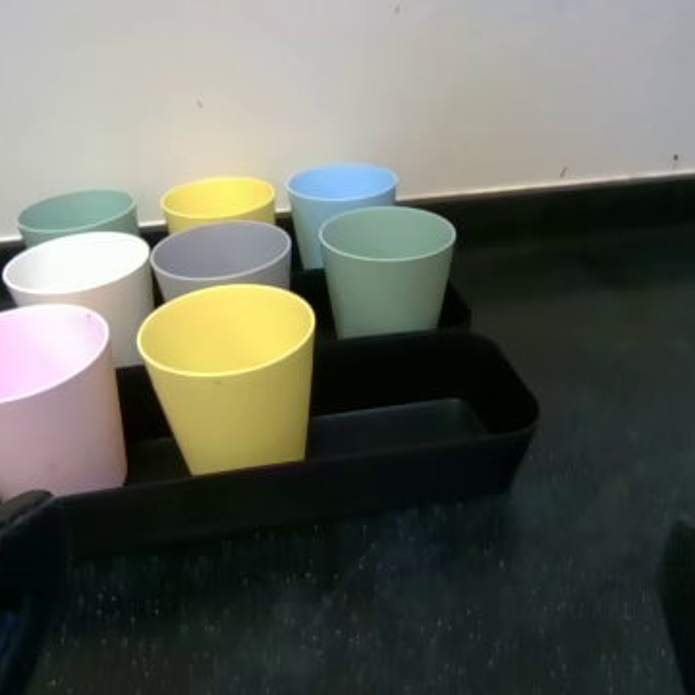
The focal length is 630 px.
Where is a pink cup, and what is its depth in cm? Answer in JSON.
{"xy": [16, 377], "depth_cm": 28.3}
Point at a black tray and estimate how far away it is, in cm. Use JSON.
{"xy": [423, 404], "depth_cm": 34.7}
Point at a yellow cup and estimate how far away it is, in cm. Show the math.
Pixel: (224, 338)
Edges: (219, 286), (246, 465)
Span in pixels = sqrt((246 - 219)^2 + (465 - 286)^2) = 181 px
Physical span ≈ 8.2 cm
Distance = focal length * physical span / span in pixels = 630 * 8.2 / 181 = 28.5 cm
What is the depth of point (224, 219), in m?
0.36
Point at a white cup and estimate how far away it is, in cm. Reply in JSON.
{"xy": [83, 269], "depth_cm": 35.4}
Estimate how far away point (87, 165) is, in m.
0.44
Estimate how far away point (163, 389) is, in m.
0.25
